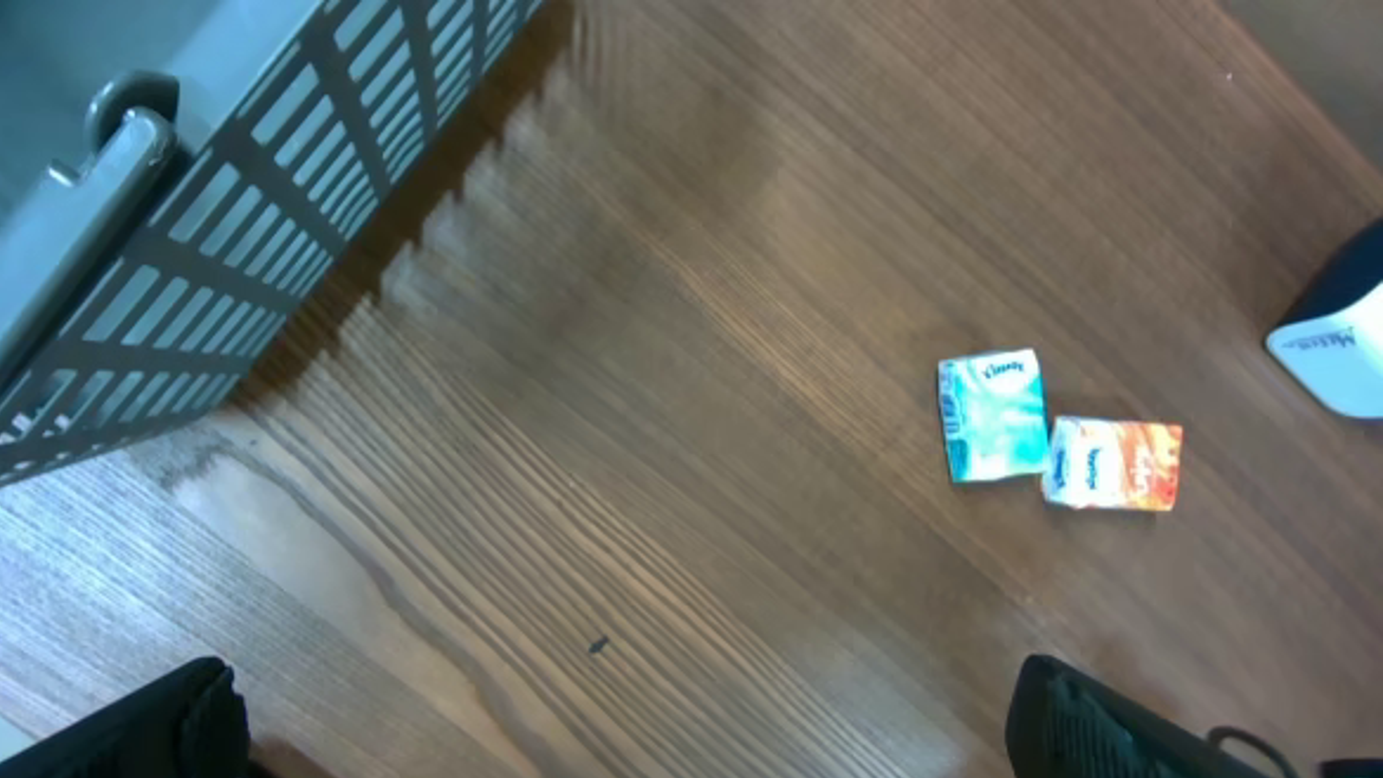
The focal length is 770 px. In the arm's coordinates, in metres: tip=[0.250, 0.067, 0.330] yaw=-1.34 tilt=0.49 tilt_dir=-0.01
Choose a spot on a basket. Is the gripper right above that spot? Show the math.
Basket: pixel (88, 294)
Going straight down, the gripper lands at: (548, 496)
Gap right in the image ≈ -0.122 m
Gap up in the image ≈ 0.067 m
Image right, in the arm's axes = (cos(yaw), sin(yaw)) = (cos(-1.34), sin(-1.34)) = (0.229, -0.973)
Image up, in the arm's axes = (-sin(yaw), cos(yaw)) = (0.973, 0.229)
Move = gap right × image right + gap up × image up = -0.122 × (0.229, -0.973) + 0.067 × (0.973, 0.229) = (0.037, 0.134) m
New position = tip + move = (0.250, 0.067) + (0.037, 0.134) = (0.287, 0.201) m
Distance to move = √(0.037² + 0.134²) = 0.139 m
Lined up (within 0.02 m)? 0.139 ≥ 0.02, so no
